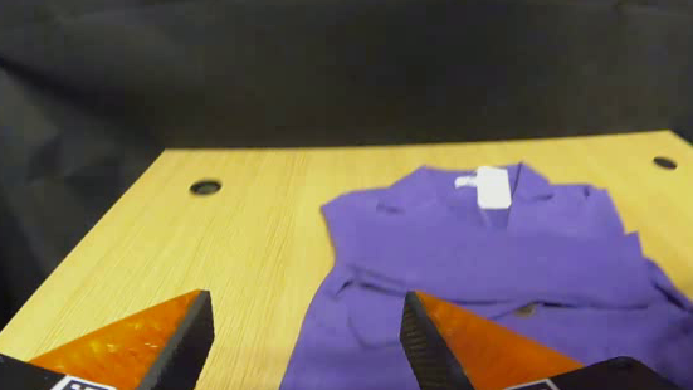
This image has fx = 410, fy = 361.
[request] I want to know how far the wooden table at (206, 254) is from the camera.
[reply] 49.7 centimeters
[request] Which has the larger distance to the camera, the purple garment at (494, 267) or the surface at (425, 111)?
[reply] the surface at (425, 111)
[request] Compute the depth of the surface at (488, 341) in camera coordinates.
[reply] 11.2 centimeters
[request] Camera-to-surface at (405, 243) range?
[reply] 51.2 centimeters
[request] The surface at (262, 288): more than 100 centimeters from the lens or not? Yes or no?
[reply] no
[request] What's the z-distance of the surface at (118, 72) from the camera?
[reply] 64.9 centimeters
